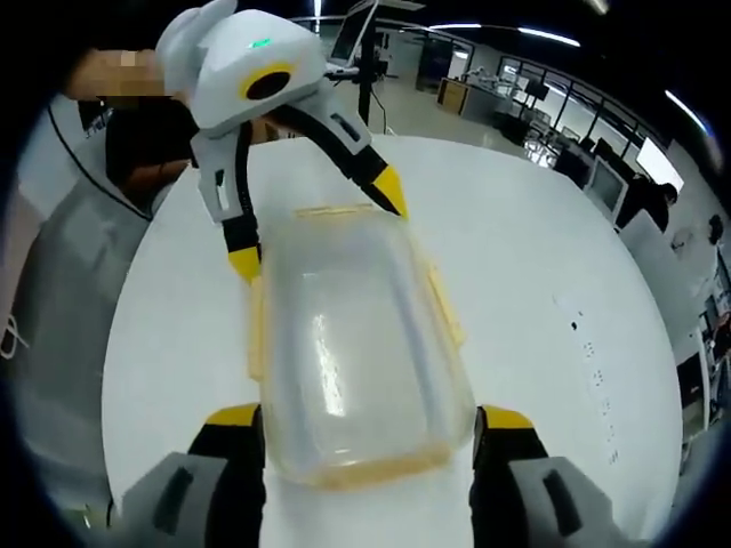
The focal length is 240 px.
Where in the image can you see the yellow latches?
(443, 306)

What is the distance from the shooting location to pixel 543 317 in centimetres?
22.6

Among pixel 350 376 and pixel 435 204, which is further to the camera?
pixel 435 204

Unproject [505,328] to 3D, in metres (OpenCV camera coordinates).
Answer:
(0.141, 0.038, 0.215)

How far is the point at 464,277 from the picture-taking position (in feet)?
0.802

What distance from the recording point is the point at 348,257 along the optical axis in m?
0.199

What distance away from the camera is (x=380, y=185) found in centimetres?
16.1

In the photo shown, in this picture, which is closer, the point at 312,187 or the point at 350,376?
the point at 350,376

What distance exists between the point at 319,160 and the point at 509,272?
340 millimetres

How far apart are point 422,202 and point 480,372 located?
232 millimetres

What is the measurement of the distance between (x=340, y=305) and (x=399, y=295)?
46mm

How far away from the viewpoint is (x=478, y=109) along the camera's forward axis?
2.860 meters

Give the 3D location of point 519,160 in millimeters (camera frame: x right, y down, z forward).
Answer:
(440, -381, 518)

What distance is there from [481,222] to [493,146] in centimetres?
309.7

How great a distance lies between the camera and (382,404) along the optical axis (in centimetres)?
14.2

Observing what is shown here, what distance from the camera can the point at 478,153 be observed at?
0.469 meters

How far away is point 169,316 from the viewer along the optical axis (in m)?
0.186

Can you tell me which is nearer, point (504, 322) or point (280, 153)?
point (504, 322)
